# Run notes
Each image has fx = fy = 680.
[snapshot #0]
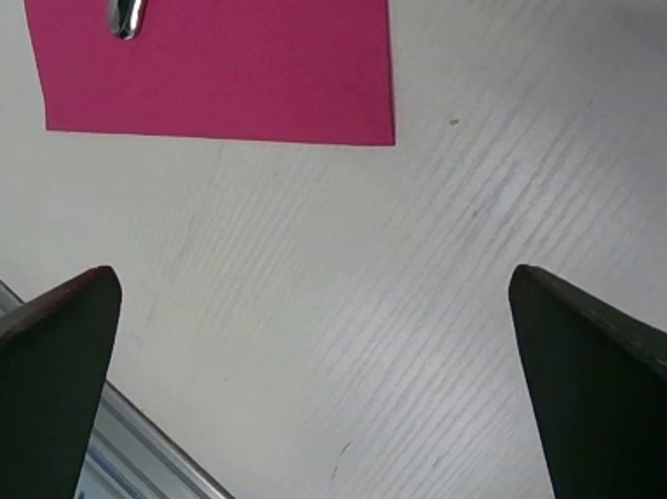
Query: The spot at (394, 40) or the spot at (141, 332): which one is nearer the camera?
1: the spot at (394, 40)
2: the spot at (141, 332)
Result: 1: the spot at (394, 40)
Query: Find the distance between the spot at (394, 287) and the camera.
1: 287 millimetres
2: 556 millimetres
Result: 1: 287 millimetres
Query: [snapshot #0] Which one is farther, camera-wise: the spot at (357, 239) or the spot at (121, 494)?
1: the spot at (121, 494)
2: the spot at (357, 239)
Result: 1: the spot at (121, 494)
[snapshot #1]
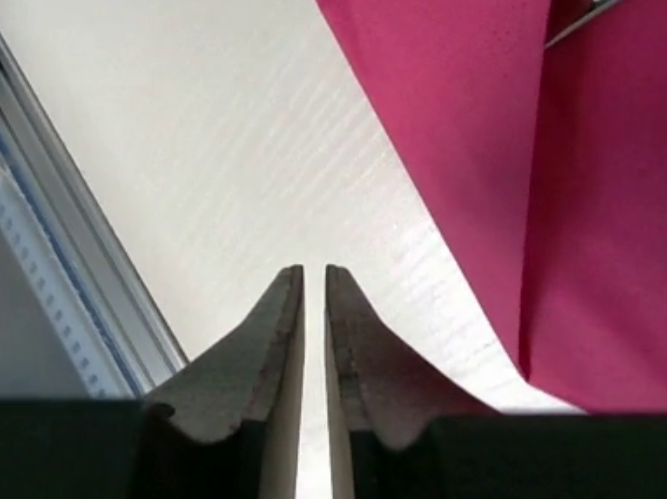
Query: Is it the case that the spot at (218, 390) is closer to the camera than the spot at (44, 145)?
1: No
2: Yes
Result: 2: Yes
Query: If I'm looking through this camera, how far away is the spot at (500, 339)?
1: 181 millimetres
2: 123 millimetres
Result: 1: 181 millimetres
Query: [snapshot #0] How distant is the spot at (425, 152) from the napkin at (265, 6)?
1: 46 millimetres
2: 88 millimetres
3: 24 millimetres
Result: 2: 88 millimetres
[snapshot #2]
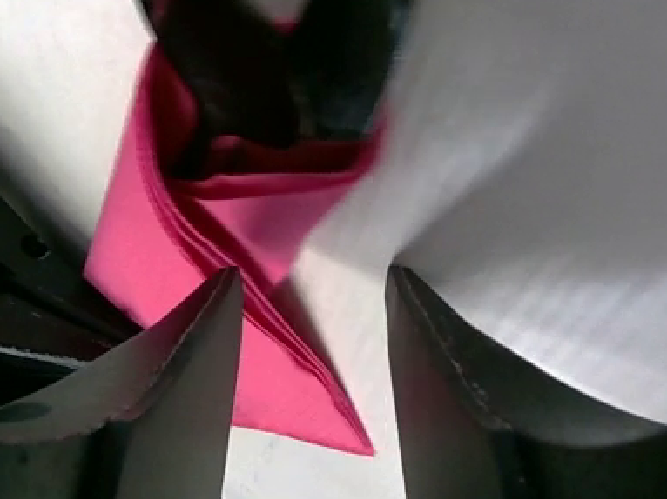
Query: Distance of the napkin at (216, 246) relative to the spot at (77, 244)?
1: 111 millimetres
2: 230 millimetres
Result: 1: 111 millimetres
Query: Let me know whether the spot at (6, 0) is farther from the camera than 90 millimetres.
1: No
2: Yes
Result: 2: Yes
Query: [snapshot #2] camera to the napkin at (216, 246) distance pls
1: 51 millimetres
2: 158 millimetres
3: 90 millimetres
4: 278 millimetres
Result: 2: 158 millimetres
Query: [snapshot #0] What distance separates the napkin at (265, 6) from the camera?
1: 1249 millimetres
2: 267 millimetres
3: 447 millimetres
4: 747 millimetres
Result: 2: 267 millimetres
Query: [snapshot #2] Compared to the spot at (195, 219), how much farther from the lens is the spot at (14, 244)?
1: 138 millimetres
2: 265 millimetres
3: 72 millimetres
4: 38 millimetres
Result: 3: 72 millimetres
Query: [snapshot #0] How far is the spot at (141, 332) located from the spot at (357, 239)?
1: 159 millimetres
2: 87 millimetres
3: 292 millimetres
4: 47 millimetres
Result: 1: 159 millimetres
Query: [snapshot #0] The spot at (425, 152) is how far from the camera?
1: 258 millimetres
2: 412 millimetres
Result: 1: 258 millimetres
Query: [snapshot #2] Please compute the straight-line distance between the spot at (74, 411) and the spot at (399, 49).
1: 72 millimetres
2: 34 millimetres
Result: 1: 72 millimetres
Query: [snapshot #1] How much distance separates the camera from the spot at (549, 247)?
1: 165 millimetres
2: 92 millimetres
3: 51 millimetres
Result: 1: 165 millimetres
